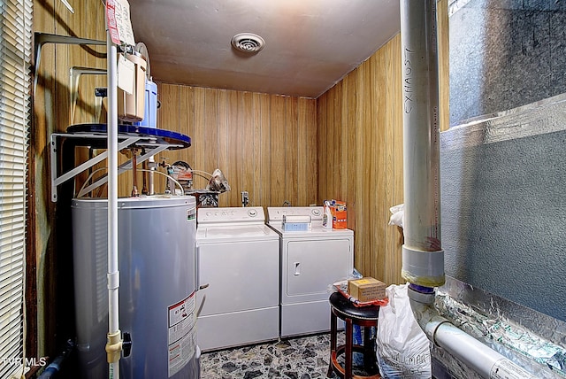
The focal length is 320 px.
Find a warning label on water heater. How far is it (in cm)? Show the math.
Location: (181, 334)
Edge pixels: (176, 373), (193, 292)
Size in the image = √((193 - 176)² + (373 - 292)²) = 83 px
Actual size ≈ 41.0 cm
Distance from the camera = focal length · actual size / size in the image = 320 · 41.0 / 83 = 158.1 cm
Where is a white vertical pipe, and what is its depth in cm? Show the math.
Location: (111, 198)
Edge pixels: (109, 34), (114, 376)
Size in the image = √((114 - 109)² + (376 - 34)²) = 342 px
Actual size ≈ 132.0 cm
Distance from the camera = focal length · actual size / size in the image = 320 · 132.0 / 342 = 123.5 cm
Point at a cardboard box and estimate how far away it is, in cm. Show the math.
Location: (366, 289)
Edge pixels: (348, 287), (385, 290)
Size in the image = √((385 - 348)² + (290 - 287)²) = 37 px
Actual size ≈ 24.9 cm
Distance from the camera = focal length · actual size / size in the image = 320 · 24.9 / 37 = 215.4 cm
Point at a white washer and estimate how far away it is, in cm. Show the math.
Location: (237, 278)
Edge pixels: (235, 207), (237, 344)
Size in the image = √((237 - 235)² + (344 - 207)²) = 137 px
Actual size ≈ 108.9 cm
Distance from the camera = focal length · actual size / size in the image = 320 · 108.9 / 137 = 254.4 cm
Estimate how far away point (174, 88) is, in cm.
343.5
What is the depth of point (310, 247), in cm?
272.4
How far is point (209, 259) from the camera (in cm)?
249.3
